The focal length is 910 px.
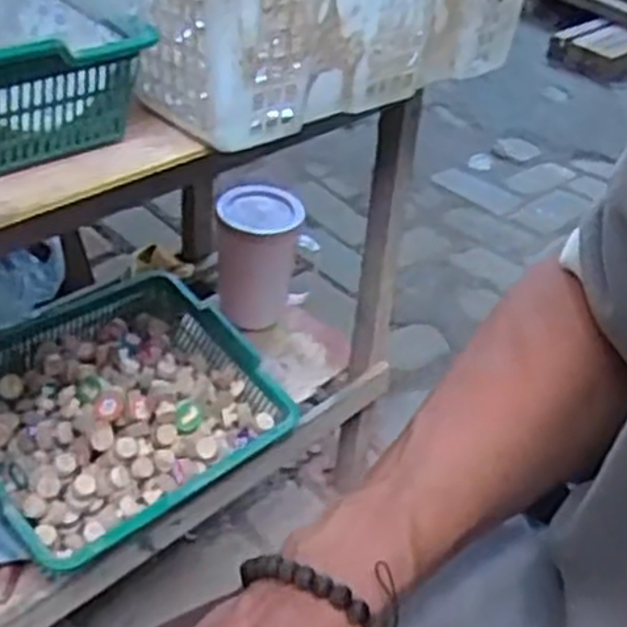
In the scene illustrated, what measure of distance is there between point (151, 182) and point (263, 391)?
363 mm

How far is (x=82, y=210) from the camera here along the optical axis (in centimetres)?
57.8

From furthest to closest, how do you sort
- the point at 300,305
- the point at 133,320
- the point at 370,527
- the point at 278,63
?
the point at 300,305, the point at 133,320, the point at 278,63, the point at 370,527

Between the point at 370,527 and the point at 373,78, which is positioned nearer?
the point at 370,527

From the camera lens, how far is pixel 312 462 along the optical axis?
45.64 inches

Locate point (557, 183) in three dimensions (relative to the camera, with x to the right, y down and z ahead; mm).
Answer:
(514, -275, 1911)

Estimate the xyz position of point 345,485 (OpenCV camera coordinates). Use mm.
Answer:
(39, 213, 1160)

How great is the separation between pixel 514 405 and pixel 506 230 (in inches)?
54.55

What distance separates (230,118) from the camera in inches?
22.85

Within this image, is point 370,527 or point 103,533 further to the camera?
point 103,533

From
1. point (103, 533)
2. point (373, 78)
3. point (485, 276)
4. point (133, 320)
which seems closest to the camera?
point (373, 78)

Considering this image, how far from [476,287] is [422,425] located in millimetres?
1162

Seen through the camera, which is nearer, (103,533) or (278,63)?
(278,63)

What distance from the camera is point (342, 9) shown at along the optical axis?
0.622 m

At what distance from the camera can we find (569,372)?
1.299 ft

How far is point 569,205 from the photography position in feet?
5.918

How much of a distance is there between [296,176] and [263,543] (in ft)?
2.677

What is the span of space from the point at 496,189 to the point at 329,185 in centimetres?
37.7

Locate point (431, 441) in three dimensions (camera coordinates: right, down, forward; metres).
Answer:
(0.048, 0.052, 0.379)

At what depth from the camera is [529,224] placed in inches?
69.55

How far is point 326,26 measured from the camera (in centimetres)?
60.5

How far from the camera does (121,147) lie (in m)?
0.608

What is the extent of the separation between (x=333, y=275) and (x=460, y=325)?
8.83 inches
